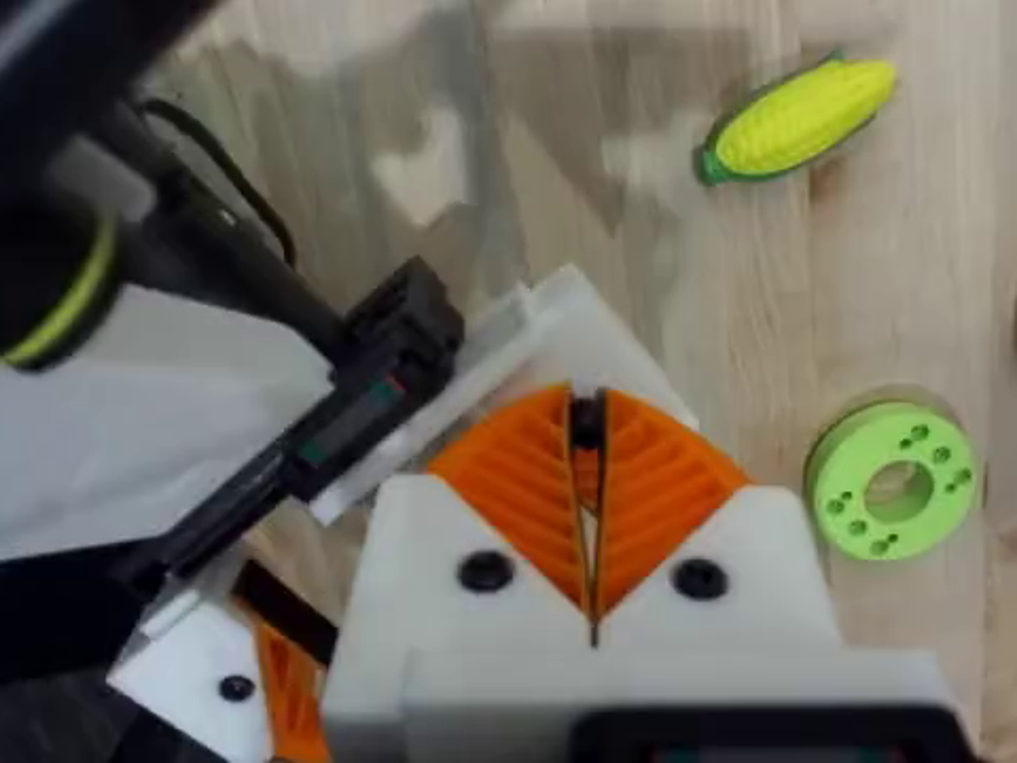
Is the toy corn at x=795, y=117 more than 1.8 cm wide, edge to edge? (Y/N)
Y
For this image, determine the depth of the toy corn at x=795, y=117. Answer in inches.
I'd estimate 12.8 in.
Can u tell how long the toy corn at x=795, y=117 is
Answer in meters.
Somewhere around 0.092 m.
